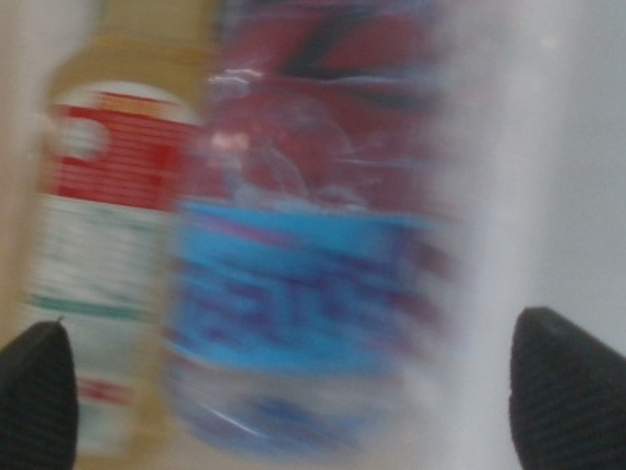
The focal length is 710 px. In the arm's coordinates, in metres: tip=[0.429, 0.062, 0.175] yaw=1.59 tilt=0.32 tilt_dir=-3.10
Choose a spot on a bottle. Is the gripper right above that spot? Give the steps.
Bottle: pixel (127, 84)
Where the gripper would land: (284, 242)
Gap right in the picture ≈ -0.051 m
Gap up in the picture ≈ 0.061 m
Picture right, in the arm's axes = (cos(yaw), sin(yaw)) = (cos(1.59), sin(1.59)) = (-0.019, 1.000)
Picture up, in the arm's axes = (-sin(yaw), cos(yaw)) = (-1.000, -0.019)
Move = gap right * picture right + gap up * picture up = -0.051 * (-0.019, 1.000) + 0.061 * (-1.000, -0.019) = (-0.060, -0.052) m
Target = tip + move = (0.429, 0.062) + (-0.060, -0.052) = (0.369, 0.010) m
Length of the move = sqrt((-0.060)^2 + (-0.052)^2) = 0.079 m
Lined up (within 0.02 m)? 0.079 >= 0.02, so no
